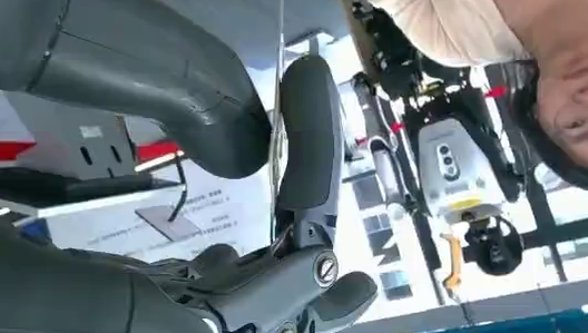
Prompt: Report the depth value at the point at (505, 238).
Response: The point at (505, 238) sits about 178 centimeters away.

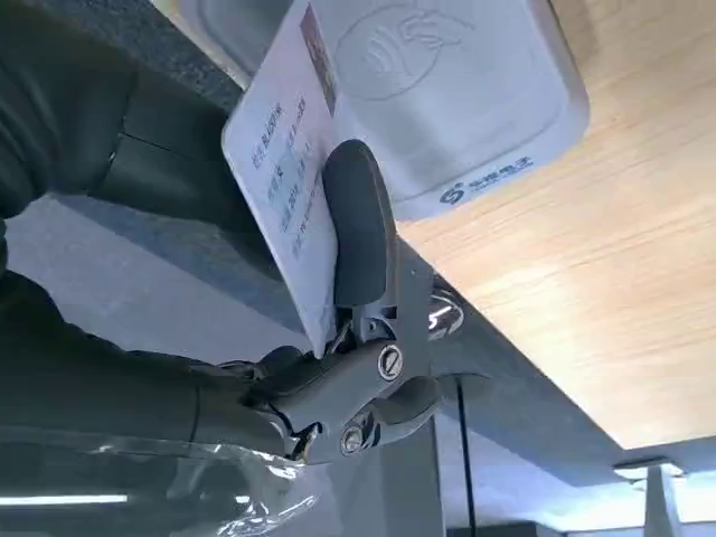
Prompt: Report the depth value at the white card sensor at pixel (448, 102).
Response: The white card sensor at pixel (448, 102) sits about 16 centimeters away.

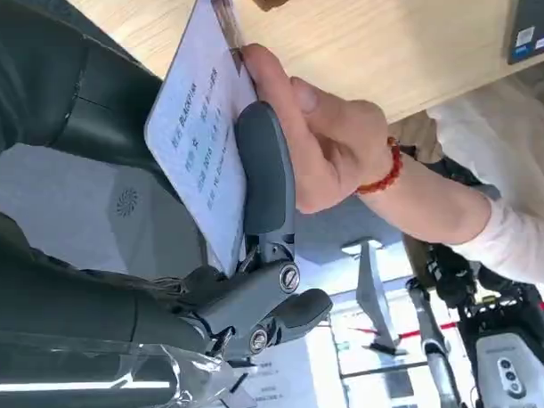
Prompt: Report the depth value at the point at (280, 44).
Response: The point at (280, 44) sits about 43 centimeters away.

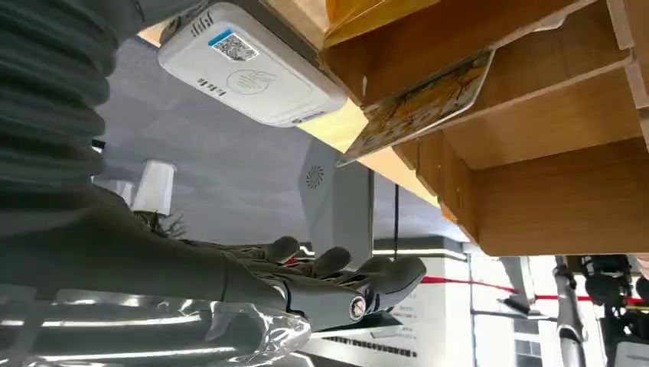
Prompt: Report the depth value at the point at (580, 166).
Response: The point at (580, 166) sits about 20 centimeters away.

